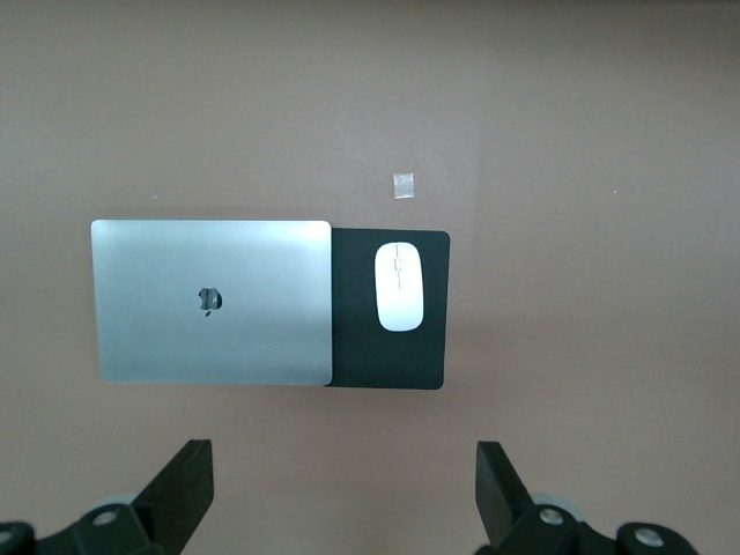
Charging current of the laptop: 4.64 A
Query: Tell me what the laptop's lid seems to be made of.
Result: It seems to be made of metal.
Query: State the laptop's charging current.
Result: 4.64 A
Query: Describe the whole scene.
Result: A closed silver laptop with a dark logo lies on a plain brownish surface, next to a dark mat with a white computer mouse on it. A small piece of shiny tape is stuck to the surface above the mat. Two black gripper fingers reach in from the bottom corners.
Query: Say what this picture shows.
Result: It shows a closed silver laptop beside a white mouse on a dark mat, seen from above between two black gripper fingers.
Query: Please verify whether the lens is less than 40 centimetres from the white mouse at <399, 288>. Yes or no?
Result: No.
